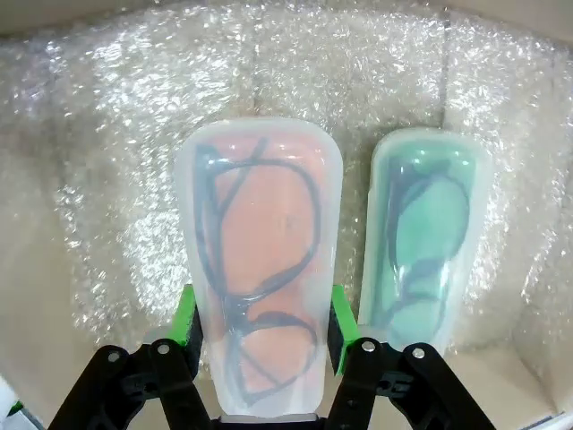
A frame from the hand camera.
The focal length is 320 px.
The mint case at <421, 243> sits 15.7 centimetres from the camera.
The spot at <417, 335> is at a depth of 18.2 centimetres.
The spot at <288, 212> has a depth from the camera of 11.2 centimetres.
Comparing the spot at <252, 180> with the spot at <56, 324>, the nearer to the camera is the spot at <252, 180>.
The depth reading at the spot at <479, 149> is 15.0 centimetres.
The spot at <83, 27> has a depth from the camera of 11.7 centimetres.
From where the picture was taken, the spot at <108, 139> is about 15.2 centimetres away.
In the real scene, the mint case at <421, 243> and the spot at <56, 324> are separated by 21.8 centimetres, point to point.
